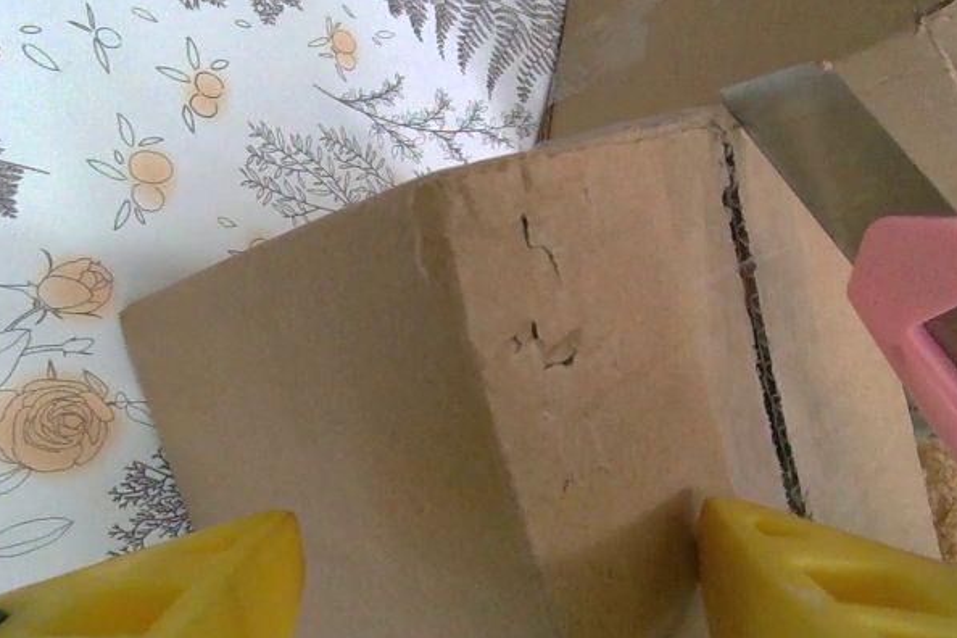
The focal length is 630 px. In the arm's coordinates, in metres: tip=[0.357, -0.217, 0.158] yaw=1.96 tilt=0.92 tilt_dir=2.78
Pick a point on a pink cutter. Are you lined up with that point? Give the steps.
Pink cutter: pixel (927, 323)
Going straight down, the gripper lands at: (492, 536)
Error right in the picture ≈ 0.047 m
Error up in the picture ≈ 0.030 m
Picture right, in the arm's axes = (cos(yaw), sin(yaw)) = (cos(1.96), sin(1.96)) = (-0.379, 0.925)
Picture up, in the arm's axes = (-sin(yaw), cos(yaw)) = (-0.925, -0.379)
Move = error right × picture right + error up × picture up = 0.047 × (-0.379, 0.925) + 0.030 × (-0.925, -0.379) = (-0.046, 0.032) m
New position = tip + move = (0.357, -0.217) + (-0.046, 0.032) = (0.311, -0.185) m
Length of the move = √((-0.046)² + 0.032²) = 0.056 m
Lined up (within 0.02 m)? 0.056 ≥ 0.02, so no
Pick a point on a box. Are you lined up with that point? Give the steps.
Box: pixel (443, 371)
Going straight down, the gripper lands at: (492, 536)
Error right in the picture ≈ -0.021 m
Error up in the picture ≈ 0.023 m
Picture right, in the arm's axes = (cos(yaw), sin(yaw)) = (cos(1.96), sin(1.96)) = (-0.379, 0.925)
Picture up, in the arm's axes = (-sin(yaw), cos(yaw)) = (-0.925, -0.379)
Move = error right × picture right + error up × picture up = -0.021 × (-0.379, 0.925) + 0.023 × (-0.925, -0.379) = (-0.013, -0.028) m
New position = tip + move = (0.357, -0.217) + (-0.013, -0.028) = (0.344, -0.245) m
Length of the move = √((-0.013)² + (-0.028)²) = 0.031 m
Lined up (within 0.02 m)? 0.031 ≥ 0.02, so no
